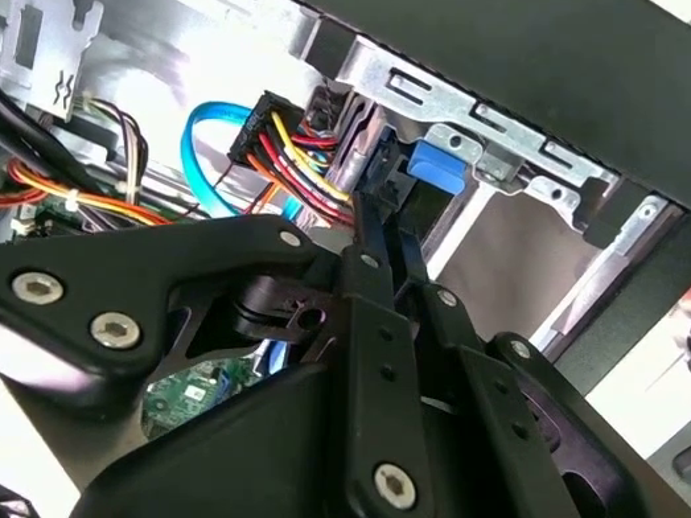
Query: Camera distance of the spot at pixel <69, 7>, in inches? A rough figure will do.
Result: Depth: 9 in.
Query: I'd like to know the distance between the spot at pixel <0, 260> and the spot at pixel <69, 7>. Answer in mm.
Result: roughly 197 mm
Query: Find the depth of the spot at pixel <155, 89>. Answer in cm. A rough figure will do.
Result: 29 cm.
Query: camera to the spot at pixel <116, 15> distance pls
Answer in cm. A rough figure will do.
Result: 27 cm, roughly.
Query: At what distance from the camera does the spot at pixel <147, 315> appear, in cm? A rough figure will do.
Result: Approximately 8 cm.
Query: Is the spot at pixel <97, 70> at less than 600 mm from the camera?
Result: yes
